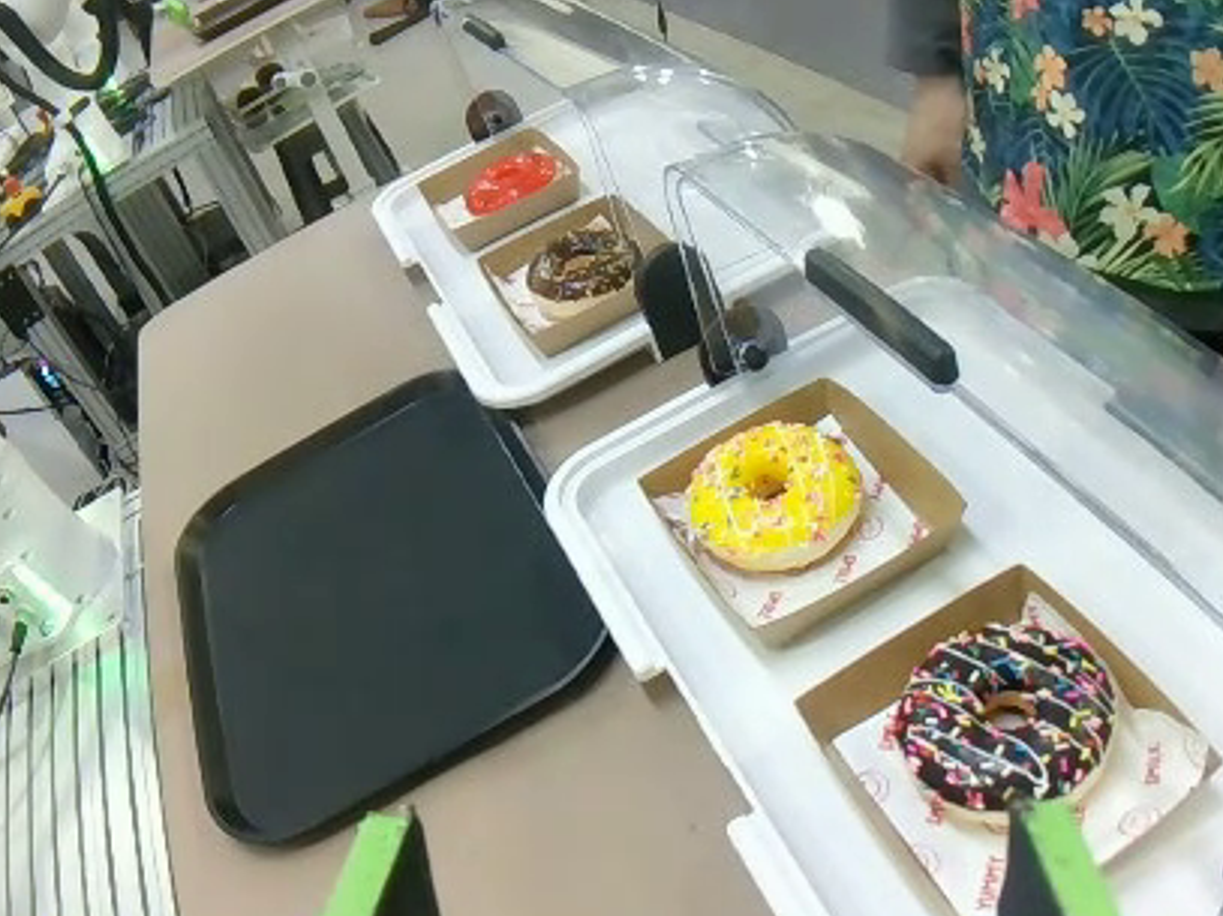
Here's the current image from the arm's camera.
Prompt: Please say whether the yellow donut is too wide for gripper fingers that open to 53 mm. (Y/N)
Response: Y

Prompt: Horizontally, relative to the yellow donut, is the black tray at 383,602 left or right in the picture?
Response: left

